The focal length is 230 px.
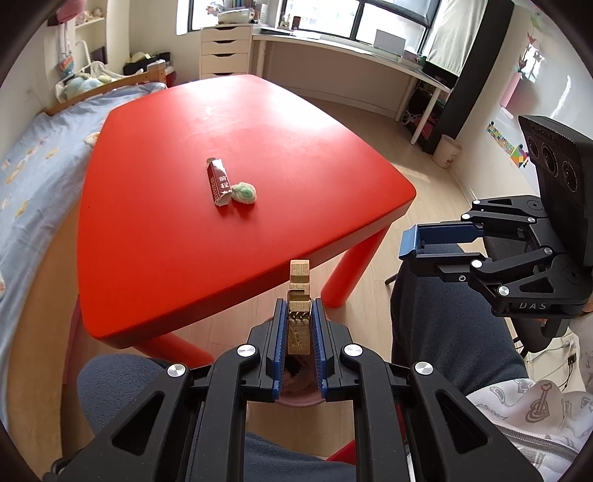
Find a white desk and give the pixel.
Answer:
[352,52]

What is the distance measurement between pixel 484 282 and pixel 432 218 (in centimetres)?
116.0

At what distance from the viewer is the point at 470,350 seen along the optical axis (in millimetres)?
201

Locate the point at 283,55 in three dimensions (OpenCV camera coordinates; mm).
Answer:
(-135, -1652, 1399)

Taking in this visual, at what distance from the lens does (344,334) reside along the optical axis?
91 mm

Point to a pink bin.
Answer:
(296,400)

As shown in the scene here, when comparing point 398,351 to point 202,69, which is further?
point 202,69

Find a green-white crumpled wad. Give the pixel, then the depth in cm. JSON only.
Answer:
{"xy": [244, 192], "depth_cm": 25.3}

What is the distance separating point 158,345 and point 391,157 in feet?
5.15

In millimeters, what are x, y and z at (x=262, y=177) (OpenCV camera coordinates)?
(-51, -101, 299)

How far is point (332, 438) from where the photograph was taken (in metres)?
0.48

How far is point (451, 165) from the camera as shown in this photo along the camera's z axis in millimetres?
1437

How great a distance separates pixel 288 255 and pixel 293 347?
0.13 m

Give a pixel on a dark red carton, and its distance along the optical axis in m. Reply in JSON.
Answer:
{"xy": [219, 181], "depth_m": 0.261}

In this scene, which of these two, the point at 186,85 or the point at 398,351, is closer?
the point at 398,351

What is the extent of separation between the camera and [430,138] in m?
1.42

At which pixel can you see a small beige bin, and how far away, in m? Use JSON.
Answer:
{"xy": [450, 150], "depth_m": 1.319}

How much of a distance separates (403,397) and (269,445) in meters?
0.17

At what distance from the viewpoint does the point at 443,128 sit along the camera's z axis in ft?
4.30

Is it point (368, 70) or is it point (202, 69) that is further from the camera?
point (368, 70)

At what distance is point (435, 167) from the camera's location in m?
1.44

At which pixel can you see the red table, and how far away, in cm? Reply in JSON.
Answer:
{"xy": [259, 237], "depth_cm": 24.2}

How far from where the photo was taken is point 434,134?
1.38 meters
